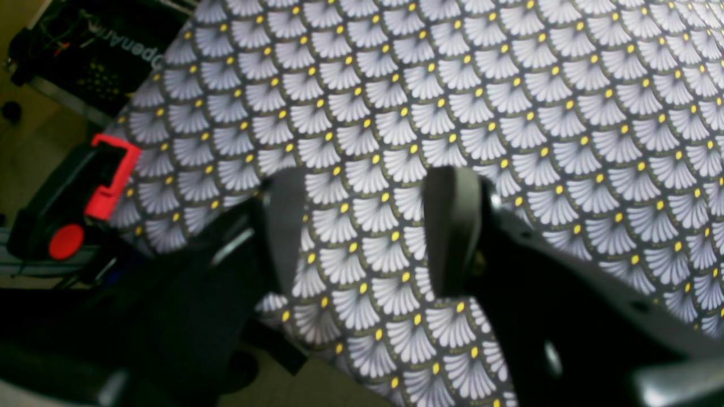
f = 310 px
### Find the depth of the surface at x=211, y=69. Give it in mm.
226 millimeters

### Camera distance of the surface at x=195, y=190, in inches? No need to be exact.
8 inches

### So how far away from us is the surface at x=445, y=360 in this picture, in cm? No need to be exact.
19 centimeters

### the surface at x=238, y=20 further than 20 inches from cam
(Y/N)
N

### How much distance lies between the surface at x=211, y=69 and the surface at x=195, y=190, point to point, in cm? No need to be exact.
9 centimeters

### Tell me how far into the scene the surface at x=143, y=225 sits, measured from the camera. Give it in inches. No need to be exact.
8 inches

